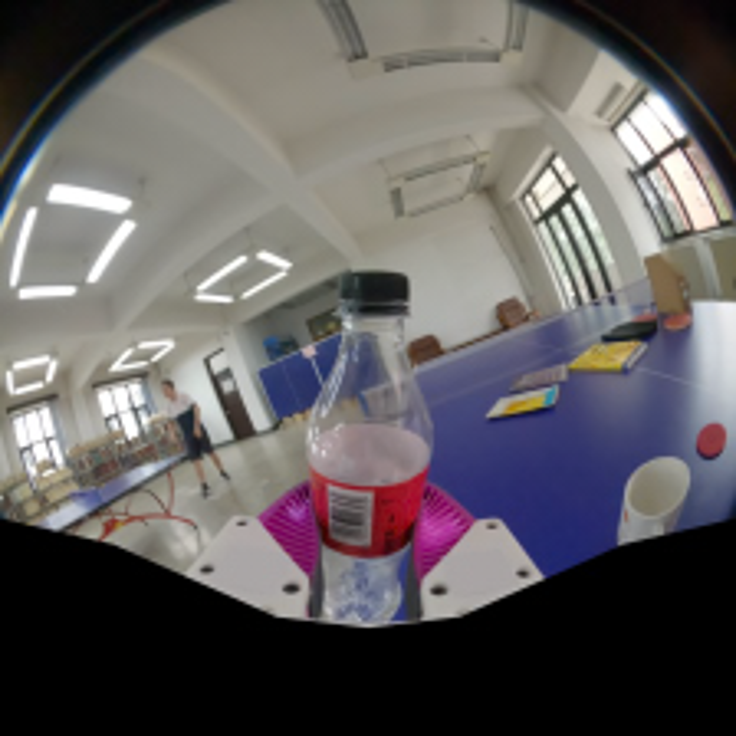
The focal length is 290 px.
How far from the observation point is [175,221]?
2.654 m

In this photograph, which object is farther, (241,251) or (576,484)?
(241,251)

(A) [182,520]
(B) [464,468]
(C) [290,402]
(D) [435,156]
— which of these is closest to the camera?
(B) [464,468]

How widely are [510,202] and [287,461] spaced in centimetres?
686.6

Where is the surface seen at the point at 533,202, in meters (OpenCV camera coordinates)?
(3.463, -3.453, 4.501)

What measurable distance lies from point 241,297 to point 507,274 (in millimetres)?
6216

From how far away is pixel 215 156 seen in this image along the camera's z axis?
6.570ft

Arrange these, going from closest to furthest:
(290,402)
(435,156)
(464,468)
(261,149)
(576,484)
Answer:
(576,484)
(464,468)
(261,149)
(435,156)
(290,402)

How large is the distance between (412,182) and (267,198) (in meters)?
3.041

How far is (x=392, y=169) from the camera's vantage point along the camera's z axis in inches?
151.05

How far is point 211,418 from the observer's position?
26.513ft

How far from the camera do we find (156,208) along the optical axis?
2.186 metres

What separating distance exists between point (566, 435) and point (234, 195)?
12.402 feet

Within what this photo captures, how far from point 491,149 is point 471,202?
6.874 feet

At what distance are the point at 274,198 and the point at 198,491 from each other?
178.53 inches

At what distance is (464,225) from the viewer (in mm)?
5918

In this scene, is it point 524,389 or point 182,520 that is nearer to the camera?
point 524,389

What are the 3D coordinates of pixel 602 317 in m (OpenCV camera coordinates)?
(1.322, -0.282, 1.186)

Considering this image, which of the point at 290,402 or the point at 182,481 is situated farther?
the point at 290,402

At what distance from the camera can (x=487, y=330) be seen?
243.84 inches

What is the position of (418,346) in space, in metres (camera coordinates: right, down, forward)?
(1.077, -0.436, 6.073)

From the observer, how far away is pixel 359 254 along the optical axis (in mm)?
6193

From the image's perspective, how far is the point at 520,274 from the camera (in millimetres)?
5871
